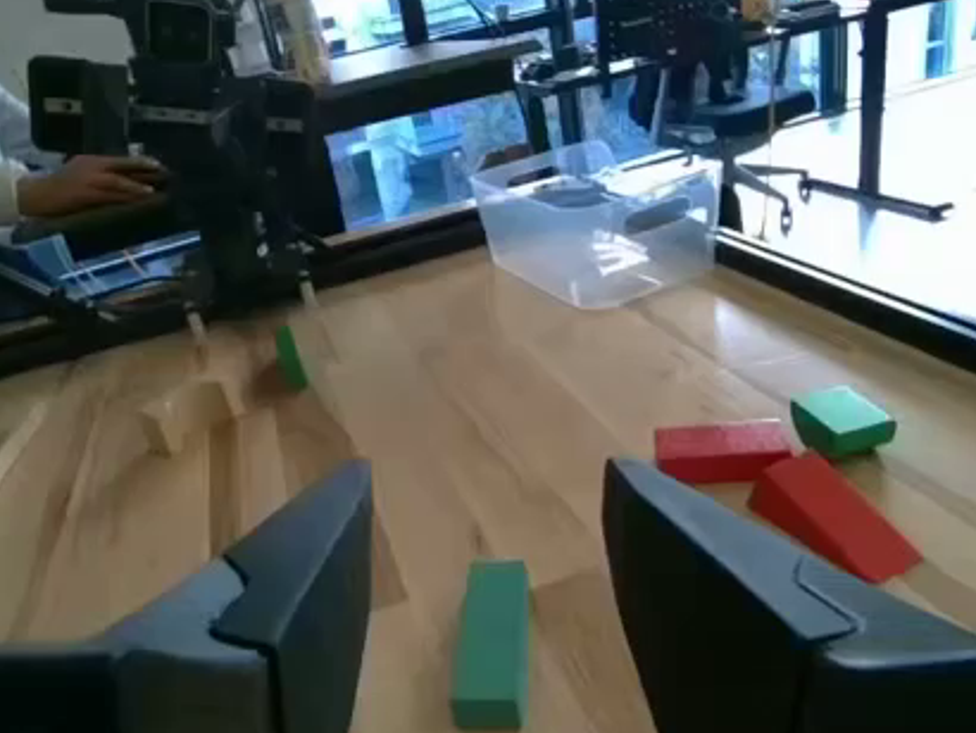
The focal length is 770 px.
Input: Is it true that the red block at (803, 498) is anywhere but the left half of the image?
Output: yes
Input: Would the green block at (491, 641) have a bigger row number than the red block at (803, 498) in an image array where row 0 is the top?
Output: yes
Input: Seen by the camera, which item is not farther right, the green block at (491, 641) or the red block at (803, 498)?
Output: the green block
